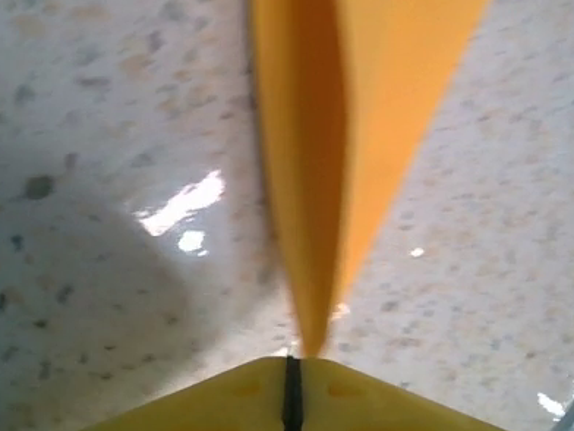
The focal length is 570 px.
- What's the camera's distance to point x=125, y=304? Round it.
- Approx. 9 centimetres.
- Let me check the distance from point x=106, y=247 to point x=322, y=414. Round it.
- Approx. 4 centimetres.
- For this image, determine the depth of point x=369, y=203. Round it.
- Approx. 12 centimetres.
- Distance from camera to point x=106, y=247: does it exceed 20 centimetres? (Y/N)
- N.
